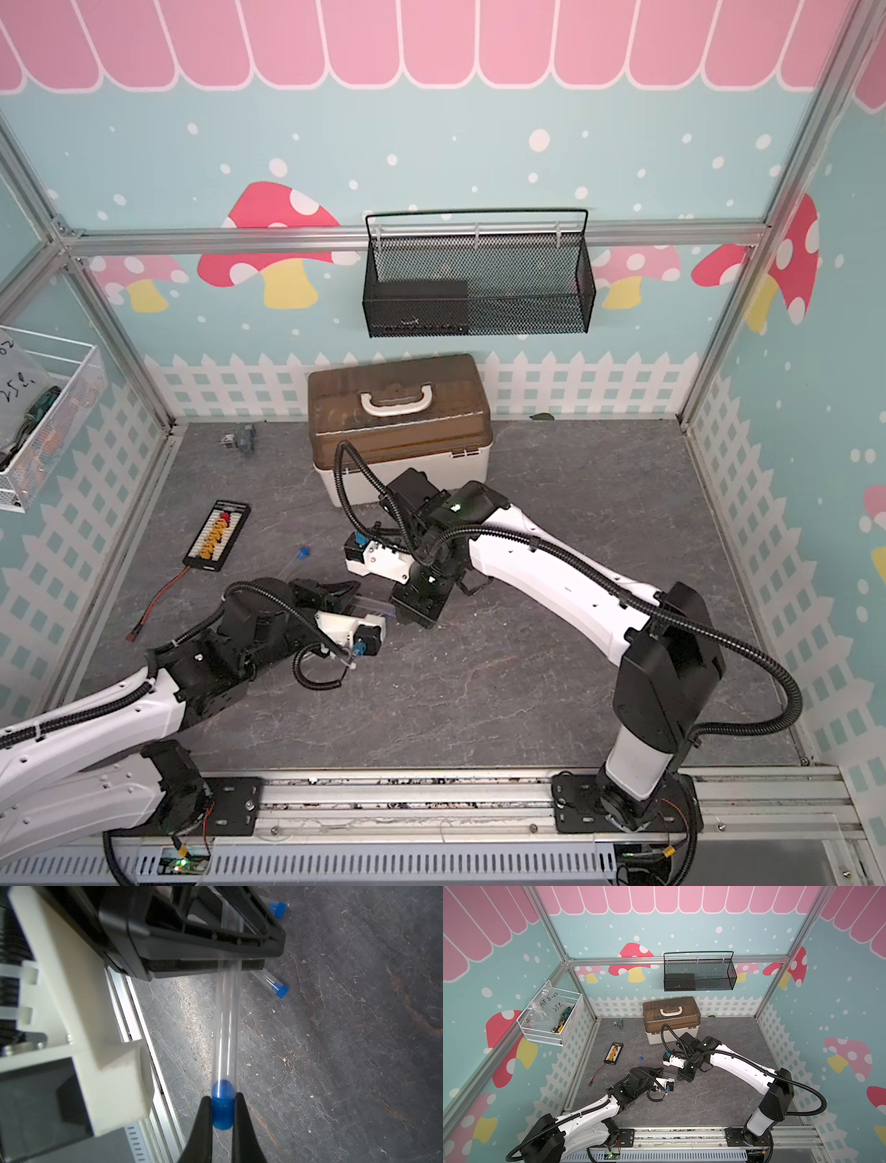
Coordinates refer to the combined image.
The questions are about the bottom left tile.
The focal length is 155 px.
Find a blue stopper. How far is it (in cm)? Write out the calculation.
Location: (223, 1113)
Endpoints: (211, 1104), (234, 1105)
Span in pixels = √((234 - 211)² + (1105 - 1104)²) = 23 px
True span ≈ 1.3 cm
Depth = focal length · true span / span in pixels = 155 · 1.3 / 23 = 8.8 cm
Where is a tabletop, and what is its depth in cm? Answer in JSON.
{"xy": [335, 1053], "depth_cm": 22.1}
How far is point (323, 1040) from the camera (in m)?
0.223
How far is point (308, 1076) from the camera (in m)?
0.233
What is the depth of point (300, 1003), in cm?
22.5
